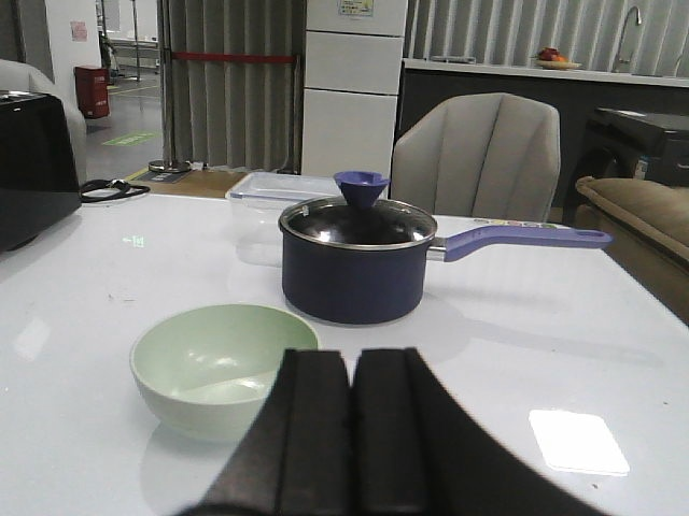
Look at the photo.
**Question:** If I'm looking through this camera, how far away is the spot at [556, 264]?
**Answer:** 0.753 metres.

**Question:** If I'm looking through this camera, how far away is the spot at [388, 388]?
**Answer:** 0.099 metres.

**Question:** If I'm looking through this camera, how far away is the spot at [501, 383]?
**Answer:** 0.473 metres.

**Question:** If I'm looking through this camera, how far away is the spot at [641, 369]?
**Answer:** 0.513 metres.

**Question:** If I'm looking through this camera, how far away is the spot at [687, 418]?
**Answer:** 0.443 metres.

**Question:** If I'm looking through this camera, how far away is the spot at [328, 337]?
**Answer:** 0.524 metres.

